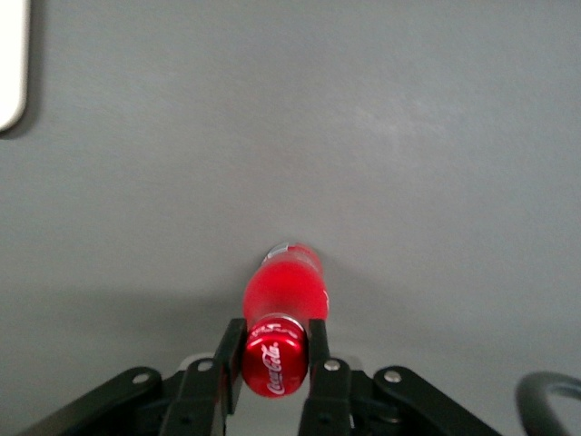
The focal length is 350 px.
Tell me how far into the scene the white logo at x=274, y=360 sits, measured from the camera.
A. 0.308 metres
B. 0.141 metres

B. 0.141 metres

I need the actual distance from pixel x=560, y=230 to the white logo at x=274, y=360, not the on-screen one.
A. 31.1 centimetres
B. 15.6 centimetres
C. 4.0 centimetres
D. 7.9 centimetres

A. 31.1 centimetres

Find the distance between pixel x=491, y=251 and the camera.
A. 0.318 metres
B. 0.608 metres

A. 0.318 metres

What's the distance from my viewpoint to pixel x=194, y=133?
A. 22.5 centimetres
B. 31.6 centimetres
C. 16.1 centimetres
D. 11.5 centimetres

B. 31.6 centimetres

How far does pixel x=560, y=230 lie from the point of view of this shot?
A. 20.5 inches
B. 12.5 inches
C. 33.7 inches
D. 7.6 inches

B. 12.5 inches

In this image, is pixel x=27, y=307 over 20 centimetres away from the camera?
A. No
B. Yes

B. Yes

